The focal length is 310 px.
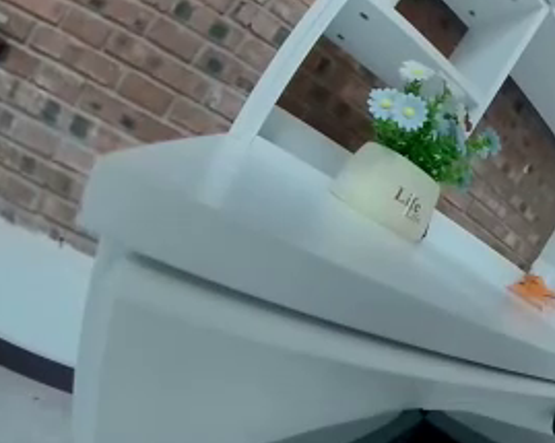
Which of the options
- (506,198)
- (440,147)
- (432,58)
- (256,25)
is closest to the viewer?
(440,147)

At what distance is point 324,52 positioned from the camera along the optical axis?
0.676 m

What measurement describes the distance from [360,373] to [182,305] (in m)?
0.052

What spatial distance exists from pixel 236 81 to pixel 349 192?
468 millimetres

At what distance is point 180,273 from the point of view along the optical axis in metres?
0.077

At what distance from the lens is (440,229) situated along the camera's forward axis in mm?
725

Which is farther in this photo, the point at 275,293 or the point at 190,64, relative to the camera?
the point at 190,64

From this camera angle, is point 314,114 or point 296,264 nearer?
point 296,264

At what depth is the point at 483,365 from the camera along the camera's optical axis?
9.6 centimetres

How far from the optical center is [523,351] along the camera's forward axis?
0.319 ft

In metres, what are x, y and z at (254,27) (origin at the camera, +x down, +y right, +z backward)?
(-0.403, -0.073, -0.657)

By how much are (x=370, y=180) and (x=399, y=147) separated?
52mm

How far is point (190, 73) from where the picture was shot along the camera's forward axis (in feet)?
2.213

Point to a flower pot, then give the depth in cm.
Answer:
(395, 186), 31.8 cm

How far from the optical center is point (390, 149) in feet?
1.078

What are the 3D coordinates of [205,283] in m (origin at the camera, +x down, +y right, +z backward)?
(0.014, -0.017, -0.079)

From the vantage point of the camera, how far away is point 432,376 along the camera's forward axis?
8.8 cm

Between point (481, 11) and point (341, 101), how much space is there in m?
0.367
